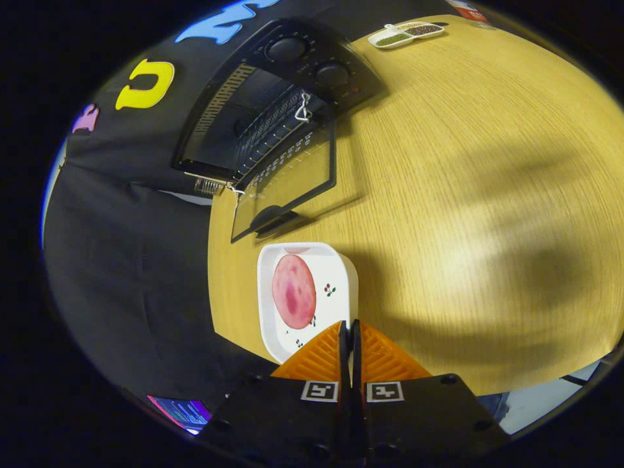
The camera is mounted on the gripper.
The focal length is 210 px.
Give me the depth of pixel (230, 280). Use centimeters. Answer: Its depth is about 50.5 centimeters.
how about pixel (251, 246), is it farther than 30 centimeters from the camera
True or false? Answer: True
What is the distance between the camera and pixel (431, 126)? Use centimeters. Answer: Approximately 15.4 centimeters.
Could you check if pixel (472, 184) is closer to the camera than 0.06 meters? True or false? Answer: False
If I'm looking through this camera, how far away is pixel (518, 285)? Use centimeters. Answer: The camera is 8.8 centimeters from pixel (518, 285).
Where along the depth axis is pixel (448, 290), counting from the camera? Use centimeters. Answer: It's 12.9 centimeters away.
